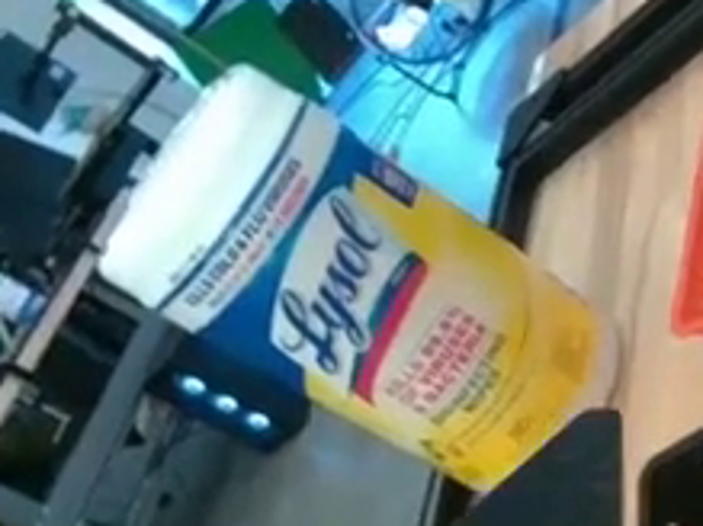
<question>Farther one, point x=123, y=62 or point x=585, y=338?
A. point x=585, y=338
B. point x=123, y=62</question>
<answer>B. point x=123, y=62</answer>
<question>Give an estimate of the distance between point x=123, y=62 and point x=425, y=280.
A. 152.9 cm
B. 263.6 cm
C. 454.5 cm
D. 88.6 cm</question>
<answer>C. 454.5 cm</answer>
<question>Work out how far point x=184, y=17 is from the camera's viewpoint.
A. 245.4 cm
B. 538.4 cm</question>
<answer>B. 538.4 cm</answer>
